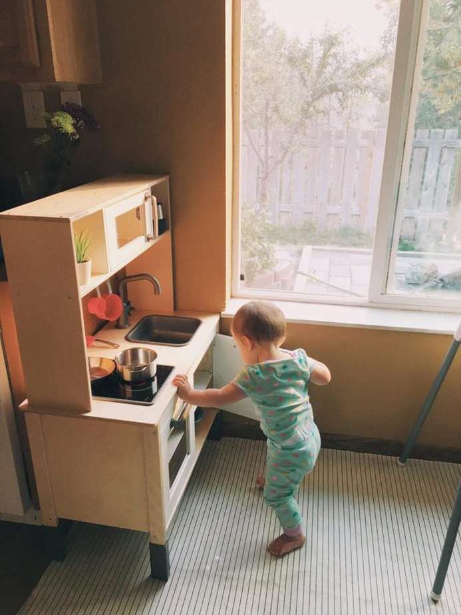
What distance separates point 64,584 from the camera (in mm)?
1756

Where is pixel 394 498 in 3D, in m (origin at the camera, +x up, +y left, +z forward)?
(-0.80, -0.69, 2.14)

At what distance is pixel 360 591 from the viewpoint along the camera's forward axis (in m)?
1.74

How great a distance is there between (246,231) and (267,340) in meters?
0.79

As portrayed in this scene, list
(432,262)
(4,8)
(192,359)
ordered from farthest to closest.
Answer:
(432,262) → (192,359) → (4,8)

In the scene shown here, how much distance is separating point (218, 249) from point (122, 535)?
1.21m

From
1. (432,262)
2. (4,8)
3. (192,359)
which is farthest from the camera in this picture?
(432,262)

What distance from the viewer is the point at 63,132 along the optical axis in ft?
5.61

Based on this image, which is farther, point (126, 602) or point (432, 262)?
point (432, 262)

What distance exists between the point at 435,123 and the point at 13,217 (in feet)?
5.35

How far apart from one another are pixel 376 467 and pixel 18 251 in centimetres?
179

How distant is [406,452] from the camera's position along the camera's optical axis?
7.47 feet

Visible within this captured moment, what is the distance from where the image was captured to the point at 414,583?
1.77 metres

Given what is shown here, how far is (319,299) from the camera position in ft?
7.84

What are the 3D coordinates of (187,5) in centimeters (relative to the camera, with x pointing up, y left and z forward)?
(110, 16, 185)

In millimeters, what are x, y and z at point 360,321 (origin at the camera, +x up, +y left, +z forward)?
(-59, -568, 2211)

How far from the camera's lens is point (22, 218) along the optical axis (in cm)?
136

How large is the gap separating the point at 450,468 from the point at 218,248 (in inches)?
57.2

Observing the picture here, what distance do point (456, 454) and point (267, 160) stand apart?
1.58 meters

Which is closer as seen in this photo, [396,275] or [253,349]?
[253,349]

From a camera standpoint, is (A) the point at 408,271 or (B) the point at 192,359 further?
(A) the point at 408,271

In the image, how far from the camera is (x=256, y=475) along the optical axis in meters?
2.26

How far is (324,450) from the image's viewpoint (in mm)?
2436
